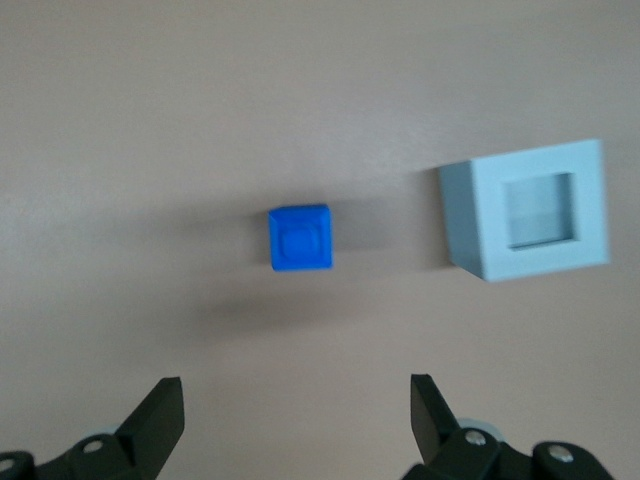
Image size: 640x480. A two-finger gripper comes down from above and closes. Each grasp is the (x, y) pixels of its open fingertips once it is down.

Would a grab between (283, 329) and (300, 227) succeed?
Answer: No

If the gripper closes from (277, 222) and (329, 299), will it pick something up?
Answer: No

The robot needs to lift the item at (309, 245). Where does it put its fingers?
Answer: [[260, 237], [344, 233]]

